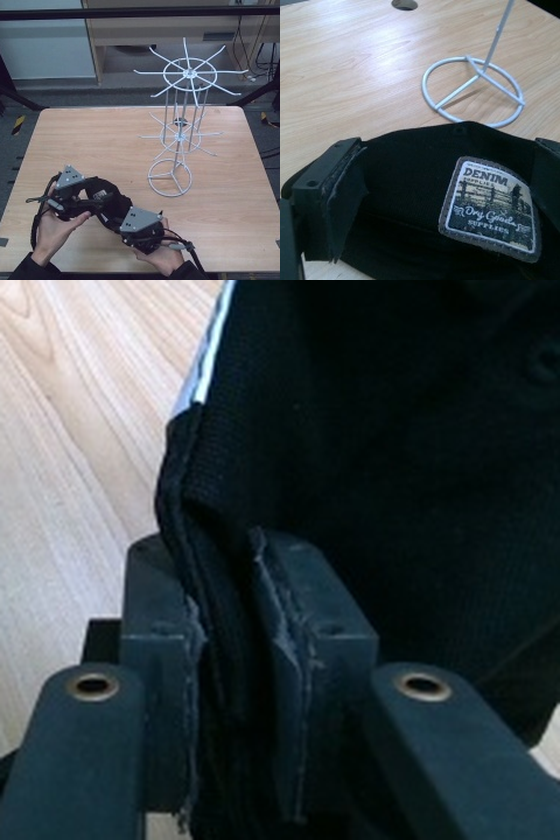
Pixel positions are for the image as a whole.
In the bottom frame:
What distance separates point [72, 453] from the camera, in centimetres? 25.7 cm.
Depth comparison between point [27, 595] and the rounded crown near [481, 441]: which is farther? It's point [27, 595].
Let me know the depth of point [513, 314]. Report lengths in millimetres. It's about 97 mm away.
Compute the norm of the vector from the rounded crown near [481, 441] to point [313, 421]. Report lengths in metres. Roughly 0.025 m in a straight line.
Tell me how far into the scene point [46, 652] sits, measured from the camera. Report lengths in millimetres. Depth: 199 mm.
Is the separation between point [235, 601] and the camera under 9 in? yes
